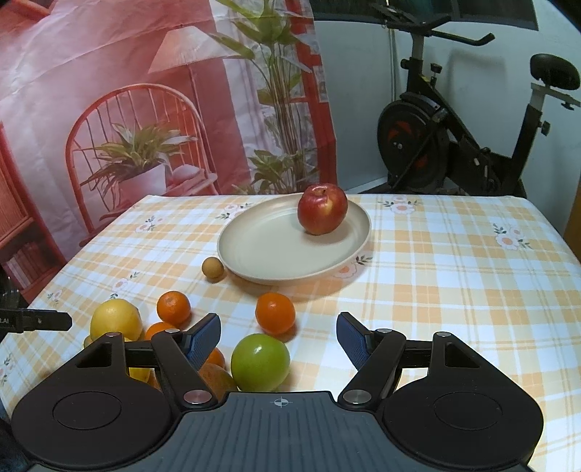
Comparing the point at (149, 73) and the point at (492, 157), the more distant object is the point at (492, 157).
Looking through the camera, the point at (262, 326) is about 24 centimeters away.
Looking at the point at (117, 135) and the point at (382, 80), the one further back is the point at (382, 80).
The 3D distance between the point at (149, 73) and the point at (377, 37) comes to 128 centimeters.
Looking through the camera, the point at (377, 37) is about 108 centimeters away.
